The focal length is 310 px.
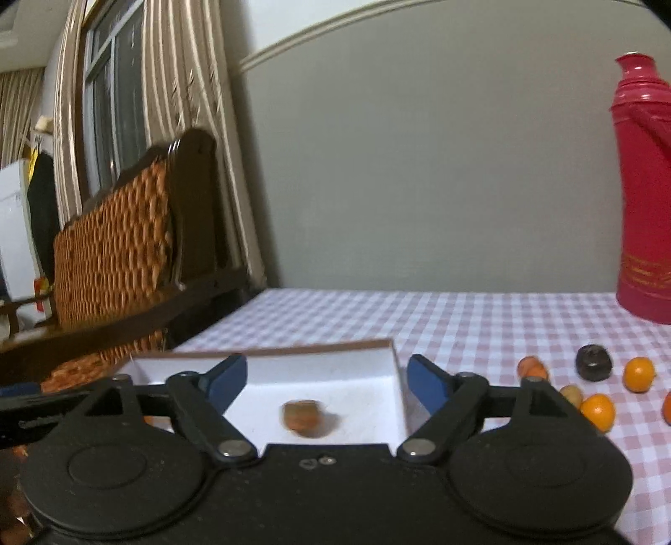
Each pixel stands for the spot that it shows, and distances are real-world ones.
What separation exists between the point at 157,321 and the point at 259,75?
0.568 metres

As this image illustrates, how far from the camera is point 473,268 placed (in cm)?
49.8

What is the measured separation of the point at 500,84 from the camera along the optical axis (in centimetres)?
37.0

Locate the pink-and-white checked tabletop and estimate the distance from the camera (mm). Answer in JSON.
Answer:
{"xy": [461, 323], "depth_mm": 388}

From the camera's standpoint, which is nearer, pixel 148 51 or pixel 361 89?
pixel 361 89

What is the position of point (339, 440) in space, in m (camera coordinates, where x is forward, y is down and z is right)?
(0.232, 0.128, 0.010)

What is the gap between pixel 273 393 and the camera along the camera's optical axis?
307mm

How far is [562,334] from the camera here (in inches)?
11.65

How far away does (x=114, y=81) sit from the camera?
3.439ft

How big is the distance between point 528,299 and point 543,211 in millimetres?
146

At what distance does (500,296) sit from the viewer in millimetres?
436

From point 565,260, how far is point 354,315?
0.370 metres

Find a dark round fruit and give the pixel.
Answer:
(592, 363)

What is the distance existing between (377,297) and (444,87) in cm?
38.5

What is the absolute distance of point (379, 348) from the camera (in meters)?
0.295

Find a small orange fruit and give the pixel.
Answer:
(596, 412)

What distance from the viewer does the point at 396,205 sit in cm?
53.7

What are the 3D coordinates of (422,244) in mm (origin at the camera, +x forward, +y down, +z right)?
(534, -69, 168)

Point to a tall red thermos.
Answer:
(644, 189)

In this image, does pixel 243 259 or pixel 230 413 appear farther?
pixel 243 259

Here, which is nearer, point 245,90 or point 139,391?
point 139,391
